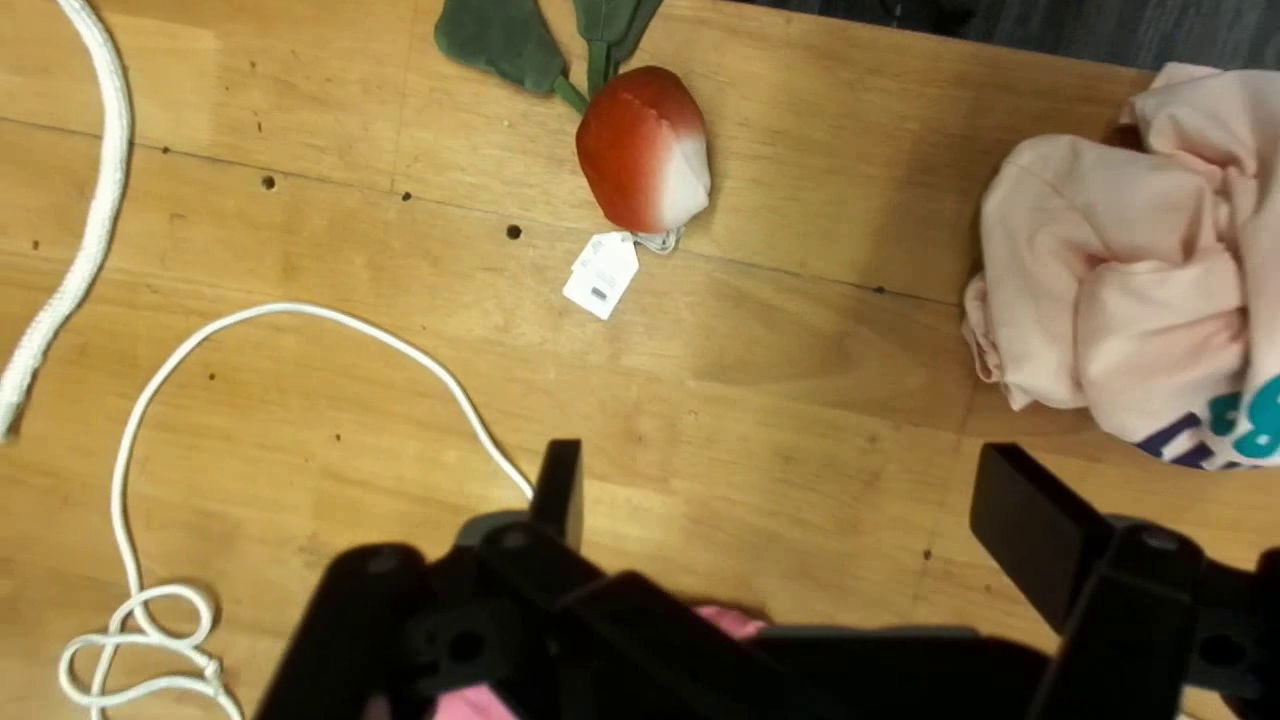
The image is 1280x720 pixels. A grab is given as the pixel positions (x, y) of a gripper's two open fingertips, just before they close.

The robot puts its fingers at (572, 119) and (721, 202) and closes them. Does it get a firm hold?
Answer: Yes

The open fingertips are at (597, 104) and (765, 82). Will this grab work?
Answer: No

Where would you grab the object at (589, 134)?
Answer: [[562, 162], [726, 141]]

